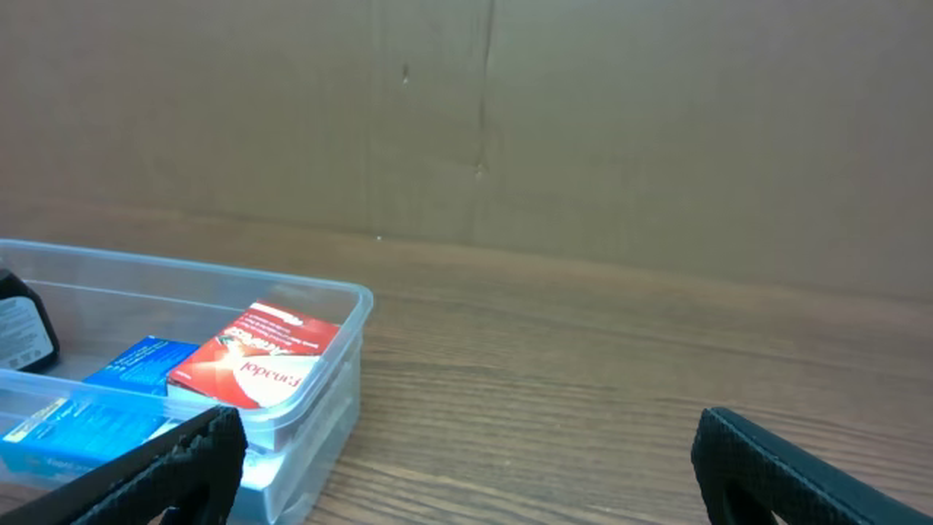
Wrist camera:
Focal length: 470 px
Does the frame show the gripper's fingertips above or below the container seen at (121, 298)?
below
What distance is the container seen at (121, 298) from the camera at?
36.8 cm
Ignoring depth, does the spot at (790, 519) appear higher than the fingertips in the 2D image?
no
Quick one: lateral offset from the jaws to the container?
left: 26.9 cm
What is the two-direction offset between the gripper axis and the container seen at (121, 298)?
left: 26.9 cm, down: 10.8 cm
